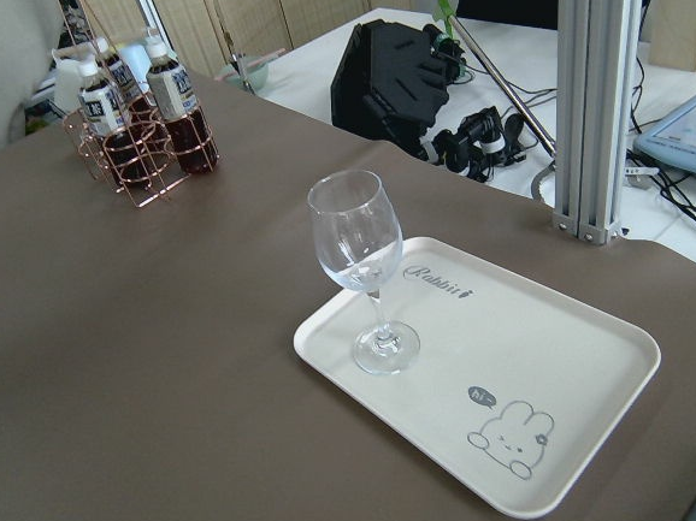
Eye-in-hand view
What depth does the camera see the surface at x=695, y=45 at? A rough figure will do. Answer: It's roughly 1.07 m from the lens.
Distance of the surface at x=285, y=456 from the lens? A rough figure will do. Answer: Estimated at 0.54 m.
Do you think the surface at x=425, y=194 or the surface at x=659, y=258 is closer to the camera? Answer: The nearer one is the surface at x=659, y=258.
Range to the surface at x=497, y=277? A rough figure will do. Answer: It's roughly 0.67 m from the lens.
